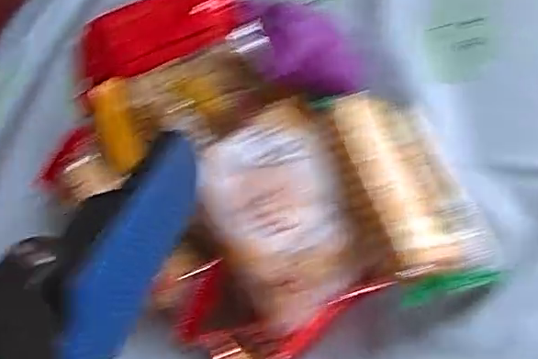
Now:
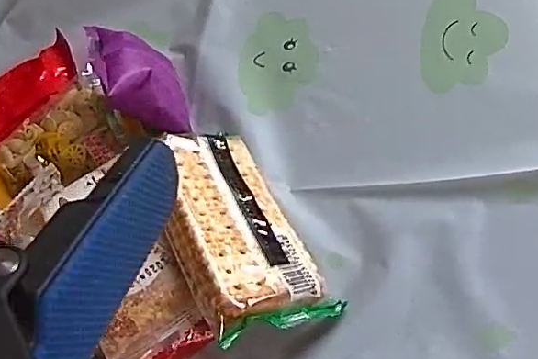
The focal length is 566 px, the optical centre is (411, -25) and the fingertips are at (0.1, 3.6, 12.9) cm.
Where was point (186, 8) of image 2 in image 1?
out of view
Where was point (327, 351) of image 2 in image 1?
[488, 313]
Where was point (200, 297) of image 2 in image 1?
[373, 255]
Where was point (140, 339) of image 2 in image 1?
[301, 292]
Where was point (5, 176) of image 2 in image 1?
[133, 112]
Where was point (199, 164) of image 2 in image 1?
[373, 127]
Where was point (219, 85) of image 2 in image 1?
[399, 49]
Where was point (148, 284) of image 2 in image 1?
[318, 240]
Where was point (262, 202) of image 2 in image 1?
[436, 169]
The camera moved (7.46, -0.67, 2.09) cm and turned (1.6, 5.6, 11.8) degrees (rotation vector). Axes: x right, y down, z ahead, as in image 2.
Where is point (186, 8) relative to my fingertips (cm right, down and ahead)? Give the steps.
In image 1: out of view, so can't triangulate
Depth ~ 32.6 cm
Right of the camera ~ -13.7 cm
Down from the camera ~ 2.0 cm
Offset = (right, down, depth) - fingertips = (-13.7, 2.0, 32.6) - (0.1, 3.6, 12.9) = (-13.8, -1.6, 19.7) cm
Between the fingers? no
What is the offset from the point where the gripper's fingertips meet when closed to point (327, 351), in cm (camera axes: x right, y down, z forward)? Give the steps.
In image 1: (488, 313)
Lens distortion: too large to triangulate
Depth ~ 18.5 cm
Right of the camera ~ -3.3 cm
Down from the camera ~ 14.8 cm
Offset = (right, down, depth) - fingertips = (-3.3, 14.8, 18.5) - (0.1, 3.6, 12.9) = (-3.4, 11.2, 5.6) cm
Between the fingers? no
